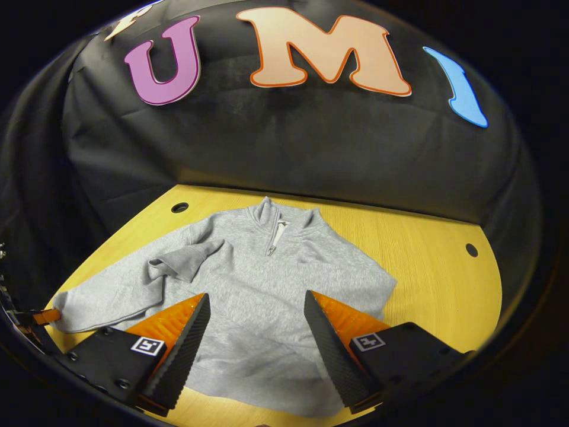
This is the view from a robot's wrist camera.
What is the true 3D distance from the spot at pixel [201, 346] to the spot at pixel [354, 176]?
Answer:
511 mm
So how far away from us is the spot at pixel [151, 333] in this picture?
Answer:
65 mm
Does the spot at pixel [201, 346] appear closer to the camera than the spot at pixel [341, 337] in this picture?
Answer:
no
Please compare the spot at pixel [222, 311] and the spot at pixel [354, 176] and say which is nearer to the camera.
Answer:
the spot at pixel [222, 311]
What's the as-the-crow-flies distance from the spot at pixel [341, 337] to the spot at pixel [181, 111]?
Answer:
598 mm
